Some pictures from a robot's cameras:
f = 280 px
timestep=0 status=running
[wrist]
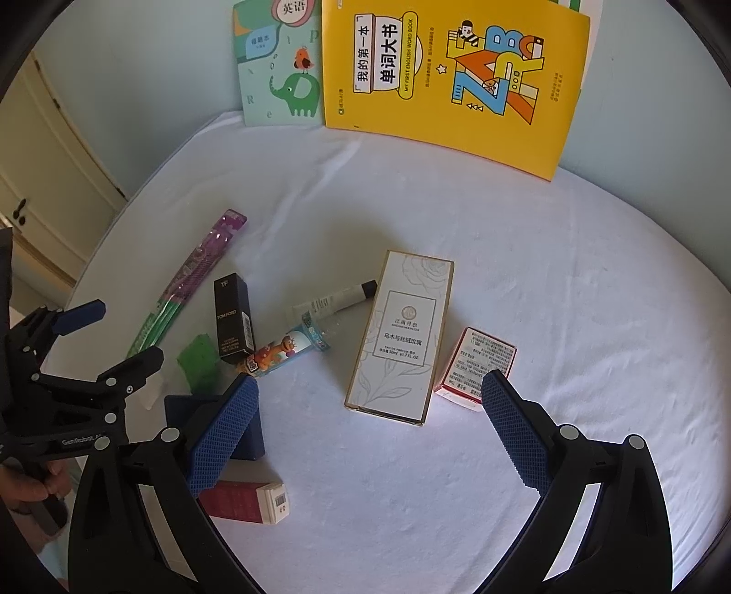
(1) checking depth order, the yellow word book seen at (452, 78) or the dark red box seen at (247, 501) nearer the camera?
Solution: the dark red box
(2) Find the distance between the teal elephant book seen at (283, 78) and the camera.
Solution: 32.2 cm
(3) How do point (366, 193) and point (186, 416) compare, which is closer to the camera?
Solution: point (186, 416)
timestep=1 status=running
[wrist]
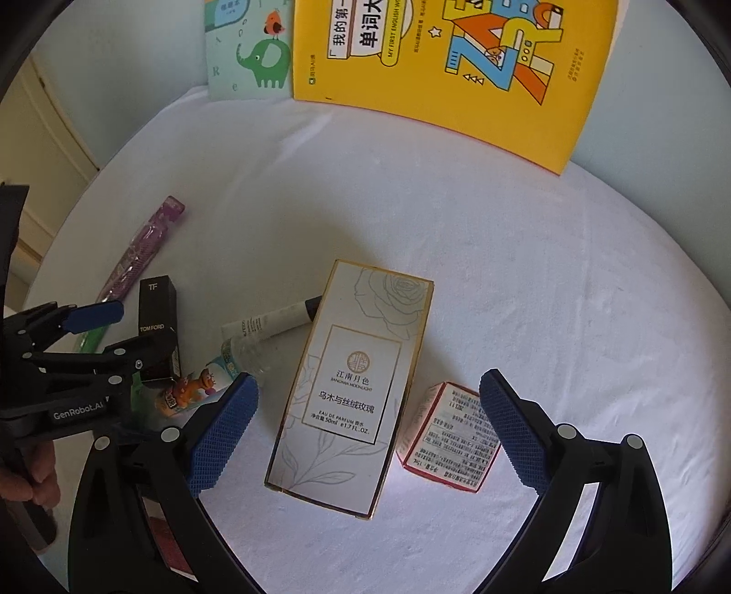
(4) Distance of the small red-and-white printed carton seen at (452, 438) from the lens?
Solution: 10.6 cm
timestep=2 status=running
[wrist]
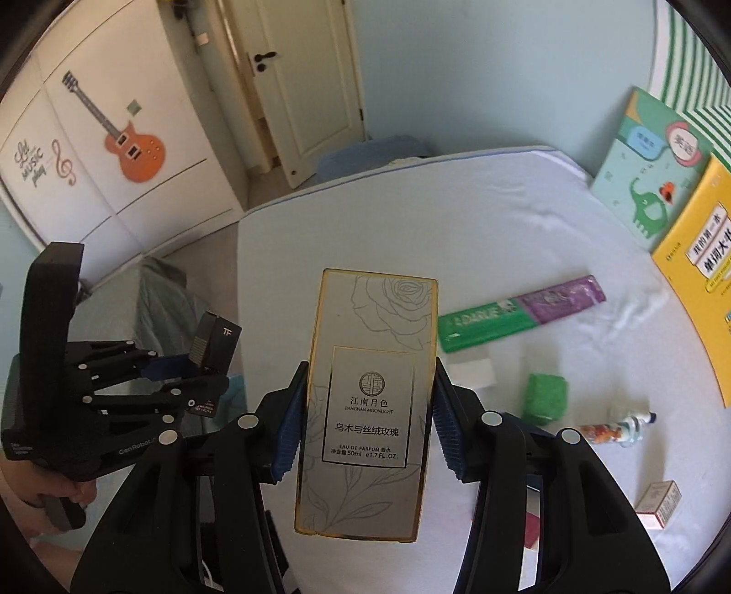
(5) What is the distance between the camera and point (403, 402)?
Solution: 9.3 cm
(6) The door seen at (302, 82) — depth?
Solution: 129.7 cm
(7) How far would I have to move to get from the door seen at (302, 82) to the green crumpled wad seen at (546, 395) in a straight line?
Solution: 186.3 cm
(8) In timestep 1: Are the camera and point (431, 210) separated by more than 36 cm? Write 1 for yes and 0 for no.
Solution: 0
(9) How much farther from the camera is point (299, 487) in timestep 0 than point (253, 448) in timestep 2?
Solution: 10.7 cm
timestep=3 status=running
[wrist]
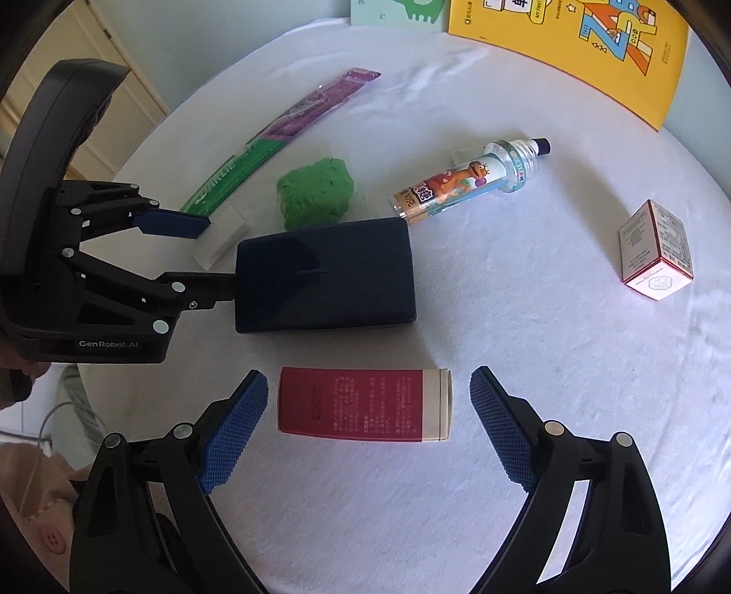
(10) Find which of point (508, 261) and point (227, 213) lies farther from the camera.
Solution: point (227, 213)
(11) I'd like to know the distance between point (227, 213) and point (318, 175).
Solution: 7.7 cm
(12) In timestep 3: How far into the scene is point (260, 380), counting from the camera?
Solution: 10.3 cm
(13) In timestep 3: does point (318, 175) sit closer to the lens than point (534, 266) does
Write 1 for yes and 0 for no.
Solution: 0
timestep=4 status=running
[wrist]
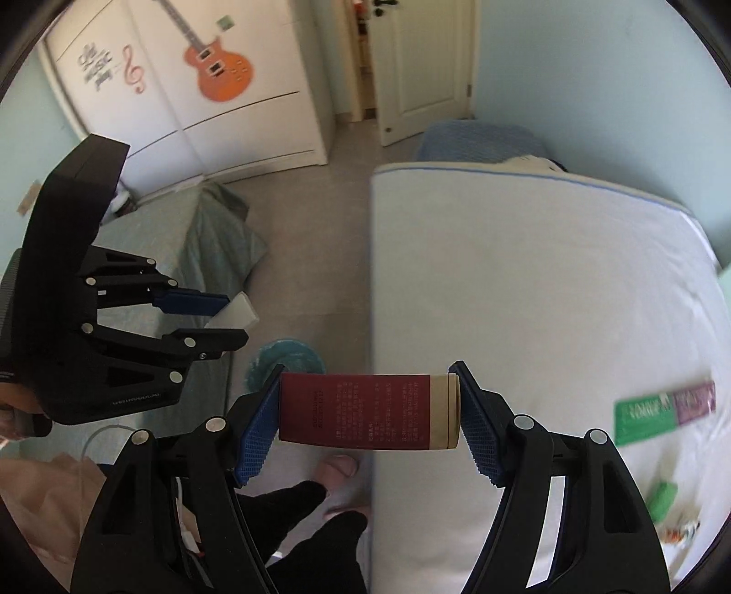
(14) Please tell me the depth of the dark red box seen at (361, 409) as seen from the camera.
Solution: 9.3 cm
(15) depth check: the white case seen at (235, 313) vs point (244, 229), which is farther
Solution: point (244, 229)
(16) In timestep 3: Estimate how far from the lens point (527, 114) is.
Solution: 17.6 cm
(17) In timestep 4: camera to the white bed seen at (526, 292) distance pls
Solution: 21.9 cm
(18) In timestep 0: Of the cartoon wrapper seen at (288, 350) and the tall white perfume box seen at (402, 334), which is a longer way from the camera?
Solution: the cartoon wrapper
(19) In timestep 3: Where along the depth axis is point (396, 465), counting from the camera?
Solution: 11.6 cm
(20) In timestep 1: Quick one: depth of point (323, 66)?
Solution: 23.6 cm
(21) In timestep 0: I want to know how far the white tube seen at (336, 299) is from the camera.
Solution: 22.6 cm
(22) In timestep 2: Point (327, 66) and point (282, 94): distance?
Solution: 39.5 cm
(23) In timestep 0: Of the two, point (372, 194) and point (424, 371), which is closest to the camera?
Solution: point (424, 371)
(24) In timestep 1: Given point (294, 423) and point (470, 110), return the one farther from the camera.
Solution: point (470, 110)
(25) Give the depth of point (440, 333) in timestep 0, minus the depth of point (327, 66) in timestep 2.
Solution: -116.5 cm
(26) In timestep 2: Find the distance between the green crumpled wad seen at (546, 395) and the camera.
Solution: 20.7 cm
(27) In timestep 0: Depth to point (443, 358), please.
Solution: 20.7 cm
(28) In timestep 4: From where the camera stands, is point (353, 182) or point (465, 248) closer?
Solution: point (465, 248)
